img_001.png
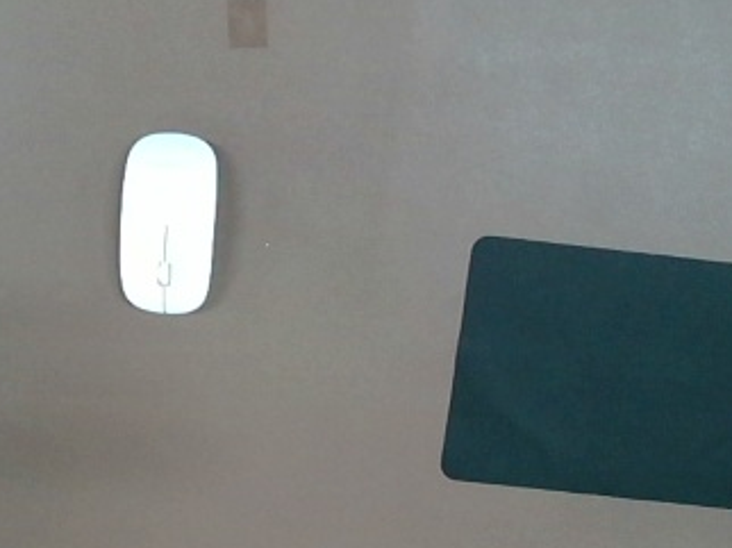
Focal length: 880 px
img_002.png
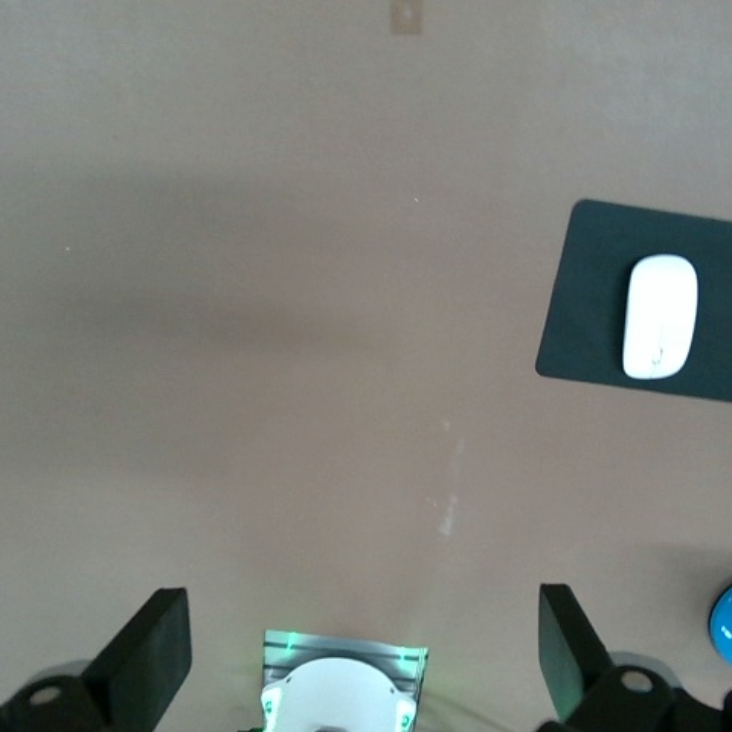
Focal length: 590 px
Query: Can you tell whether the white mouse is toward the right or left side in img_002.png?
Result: Right
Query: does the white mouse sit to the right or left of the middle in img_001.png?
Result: Left
